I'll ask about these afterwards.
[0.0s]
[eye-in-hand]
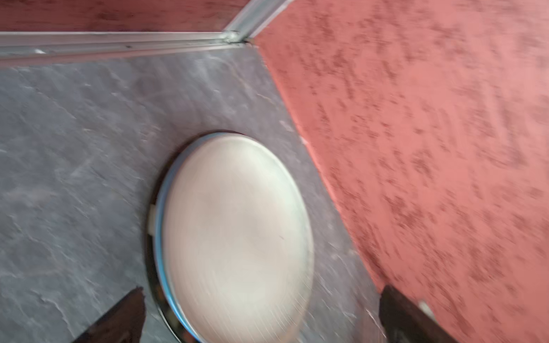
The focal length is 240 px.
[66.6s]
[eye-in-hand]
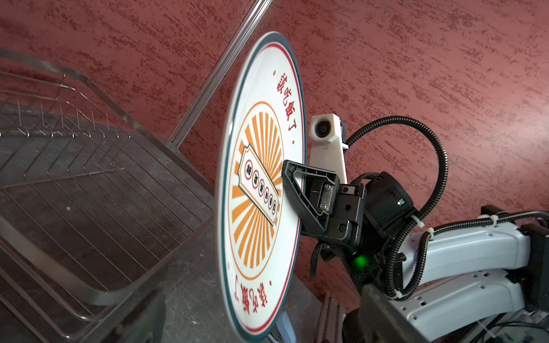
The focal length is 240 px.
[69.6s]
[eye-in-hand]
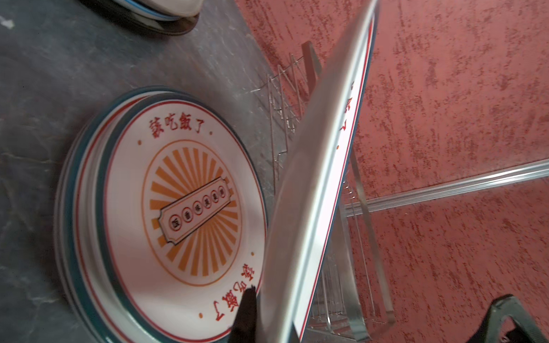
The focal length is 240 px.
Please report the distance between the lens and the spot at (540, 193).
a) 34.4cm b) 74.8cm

b

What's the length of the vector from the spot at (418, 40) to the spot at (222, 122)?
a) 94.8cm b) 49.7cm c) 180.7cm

b

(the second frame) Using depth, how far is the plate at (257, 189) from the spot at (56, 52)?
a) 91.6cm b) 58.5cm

b

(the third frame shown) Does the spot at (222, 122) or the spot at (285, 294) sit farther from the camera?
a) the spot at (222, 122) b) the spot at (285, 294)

a

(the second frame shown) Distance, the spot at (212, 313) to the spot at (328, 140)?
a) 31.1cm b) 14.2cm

a

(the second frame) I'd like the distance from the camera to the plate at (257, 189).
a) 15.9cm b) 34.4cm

a

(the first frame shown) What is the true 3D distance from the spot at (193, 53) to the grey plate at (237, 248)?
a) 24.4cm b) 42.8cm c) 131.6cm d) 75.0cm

a

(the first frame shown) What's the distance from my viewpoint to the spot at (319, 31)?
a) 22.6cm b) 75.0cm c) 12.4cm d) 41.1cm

d

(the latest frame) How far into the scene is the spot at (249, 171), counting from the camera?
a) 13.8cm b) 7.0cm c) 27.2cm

c

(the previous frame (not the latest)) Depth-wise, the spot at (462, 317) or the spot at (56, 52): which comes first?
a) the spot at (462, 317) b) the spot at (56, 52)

a

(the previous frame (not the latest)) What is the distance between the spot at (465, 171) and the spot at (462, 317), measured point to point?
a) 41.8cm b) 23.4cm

a

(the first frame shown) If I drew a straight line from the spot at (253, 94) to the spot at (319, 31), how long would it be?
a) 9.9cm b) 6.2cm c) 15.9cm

c

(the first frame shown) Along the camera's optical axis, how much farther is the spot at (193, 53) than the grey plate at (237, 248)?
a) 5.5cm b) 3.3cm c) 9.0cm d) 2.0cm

a

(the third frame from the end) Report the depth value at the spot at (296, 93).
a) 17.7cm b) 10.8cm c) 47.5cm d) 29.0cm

c

